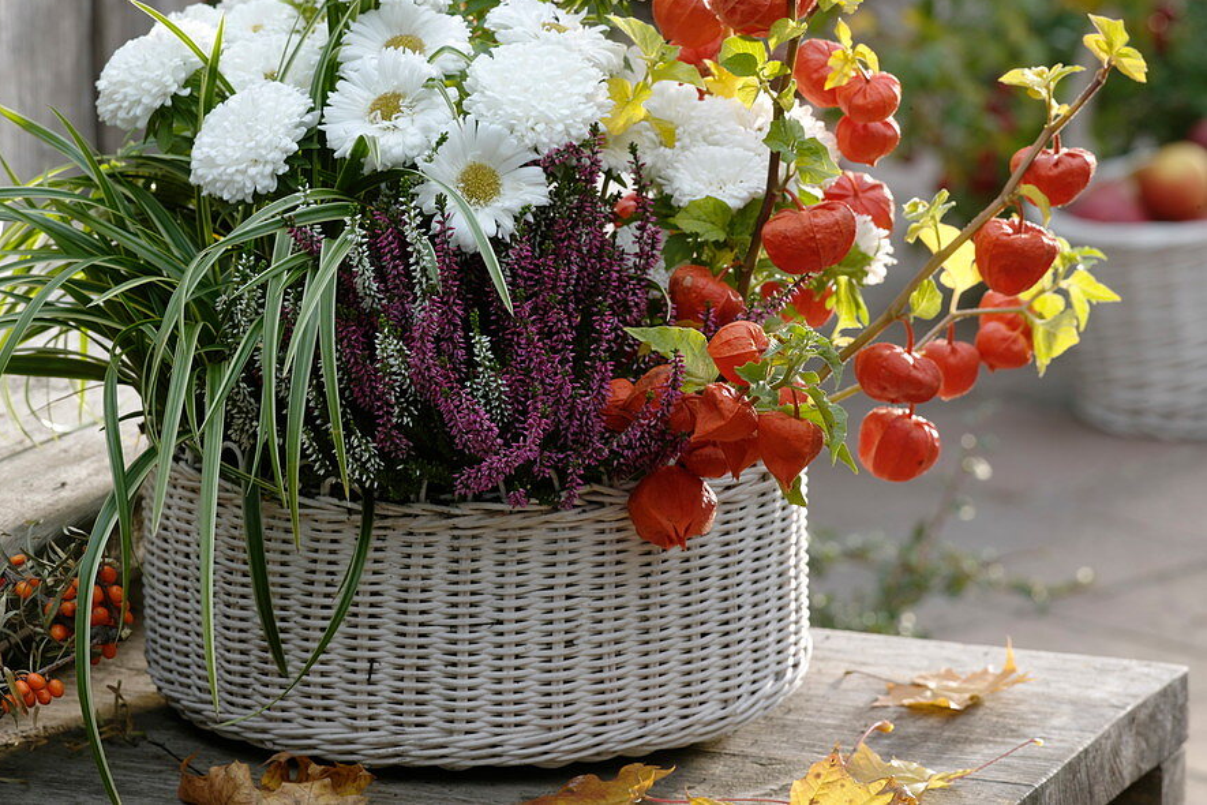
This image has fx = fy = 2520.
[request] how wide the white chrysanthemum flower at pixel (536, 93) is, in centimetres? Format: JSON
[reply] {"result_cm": 7}
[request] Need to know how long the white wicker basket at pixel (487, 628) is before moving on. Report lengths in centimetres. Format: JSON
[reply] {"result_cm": 35}
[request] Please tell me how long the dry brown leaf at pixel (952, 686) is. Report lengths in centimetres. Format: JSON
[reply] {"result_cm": 10}
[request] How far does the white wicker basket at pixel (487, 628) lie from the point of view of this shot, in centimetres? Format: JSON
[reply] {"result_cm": 133}
